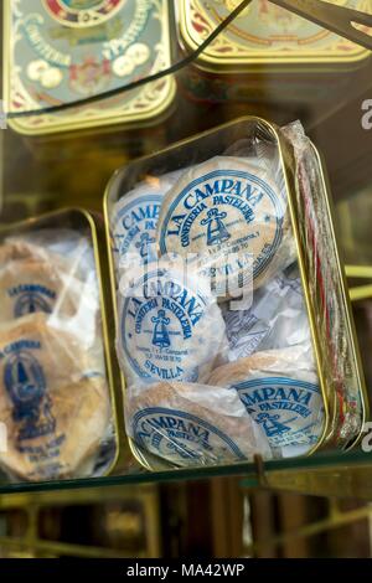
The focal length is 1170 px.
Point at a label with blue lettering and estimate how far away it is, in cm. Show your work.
Location: (225, 215)
Edge pixels: (160, 217), (284, 213)
Size in the image = √((284 - 160)² + (217 - 213)²) = 124 px
Actual size ≈ 7.1 cm
Distance = focal length · actual size / size in the image = 1170 · 7.1 / 124 = 67.0 cm
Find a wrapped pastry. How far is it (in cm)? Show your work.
Location: (192, 424)
Edge pixels: (127, 408), (267, 442)
Size in the image = √((267 - 127)² + (442 - 408)²) = 144 px
Actual size ≈ 8.1 cm
Distance = focal length · actual size / size in the image = 1170 · 8.1 / 144 = 65.8 cm
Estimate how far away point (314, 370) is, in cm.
64.4
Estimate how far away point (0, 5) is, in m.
0.838
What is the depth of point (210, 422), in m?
0.649
